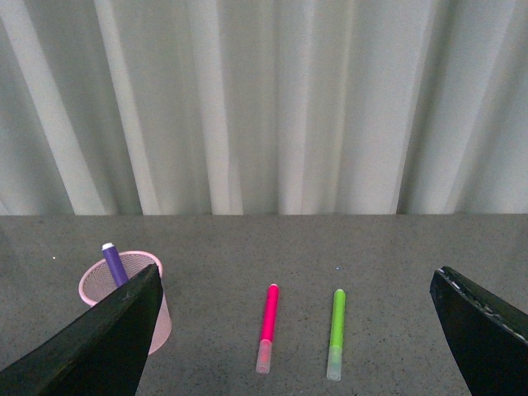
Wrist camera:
How far ahead along the tool axis is the pink cup @ (x=96, y=285) from the TCP?
A. 0.21 metres B. 0.35 metres C. 0.60 metres D. 0.12 metres
Answer: A. 0.21 metres
In this wrist-cam shot, is the pink cup @ (x=96, y=285) on the left or the right side of the fingers?
A. left B. right
Answer: A. left
Which direction, up or down in its own view, must the hand go to point right at the pink cup @ (x=96, y=285)?
A. up B. down
Answer: B. down
Left or right of the claw is the green pen @ (x=338, y=313)?
A. left B. right
Answer: B. right
How far ahead along the tool axis is the green pen @ (x=338, y=313) from the TCP?
A. 0.05 metres B. 0.22 metres C. 0.47 metres D. 0.11 metres
Answer: B. 0.22 metres
How far are the gripper fingertips from the pink pen @ (x=270, y=313)?
A. 0.19 metres B. 0.35 metres C. 0.10 metres D. 0.67 metres
Answer: B. 0.35 metres
What side-to-side motion aligns the claw with the purple pen @ (x=110, y=253)?
A. 0.18 metres left B. 0.18 metres right
Answer: A. 0.18 metres left
What's the approach distance from the fingertips to the purple pen @ (x=110, y=253)?
A. 0.30 metres B. 0.20 metres C. 0.14 metres
Answer: B. 0.20 metres
